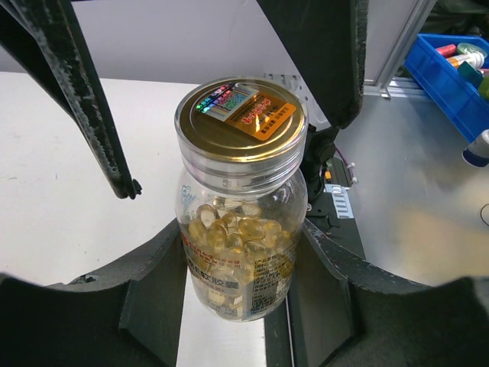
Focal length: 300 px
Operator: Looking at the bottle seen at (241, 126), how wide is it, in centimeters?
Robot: Side to side, the width of the bottle seen at (241, 126) is about 4.9 cm.
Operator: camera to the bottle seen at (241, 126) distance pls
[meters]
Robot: The z-distance from the camera to the bottle seen at (241, 126) is 0.085 m.
